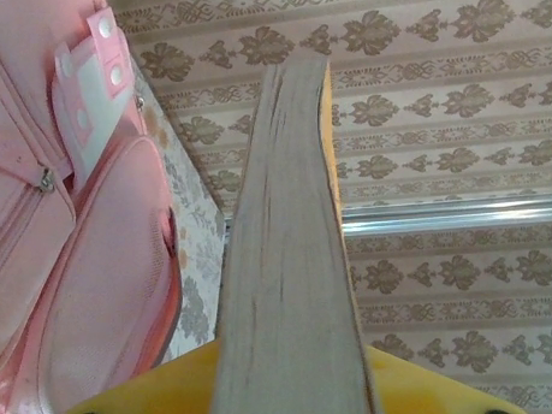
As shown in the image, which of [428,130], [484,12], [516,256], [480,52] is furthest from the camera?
[516,256]

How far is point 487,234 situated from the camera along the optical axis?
87.9cm

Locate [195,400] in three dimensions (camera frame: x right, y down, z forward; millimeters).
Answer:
(-12, 29, 72)

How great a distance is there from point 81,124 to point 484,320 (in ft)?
2.454

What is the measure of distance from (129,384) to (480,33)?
62.1 cm

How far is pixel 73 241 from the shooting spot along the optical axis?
0.820 ft

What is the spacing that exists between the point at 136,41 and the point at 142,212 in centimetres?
35.7

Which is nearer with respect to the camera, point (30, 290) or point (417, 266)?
point (30, 290)

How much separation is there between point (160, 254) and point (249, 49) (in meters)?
0.353

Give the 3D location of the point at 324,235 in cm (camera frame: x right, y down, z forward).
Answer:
(0.8, 0.5, 8.2)

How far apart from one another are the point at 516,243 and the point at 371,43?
501mm

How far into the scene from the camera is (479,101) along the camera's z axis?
670 millimetres

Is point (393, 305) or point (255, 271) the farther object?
point (393, 305)

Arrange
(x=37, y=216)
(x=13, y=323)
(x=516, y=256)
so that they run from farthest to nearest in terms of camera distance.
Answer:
(x=516, y=256), (x=37, y=216), (x=13, y=323)

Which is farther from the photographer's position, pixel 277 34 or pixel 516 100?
pixel 516 100

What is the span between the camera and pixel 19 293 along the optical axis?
0.199 m

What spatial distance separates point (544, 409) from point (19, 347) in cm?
77.1

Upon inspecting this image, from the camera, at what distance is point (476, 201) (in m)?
0.885

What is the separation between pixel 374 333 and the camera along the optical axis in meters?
0.825

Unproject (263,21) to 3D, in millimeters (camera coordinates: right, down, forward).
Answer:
(-15, -229, 569)

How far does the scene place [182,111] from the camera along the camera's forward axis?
70.9 cm

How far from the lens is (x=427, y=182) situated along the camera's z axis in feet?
2.773

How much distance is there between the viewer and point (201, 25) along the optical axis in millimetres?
576
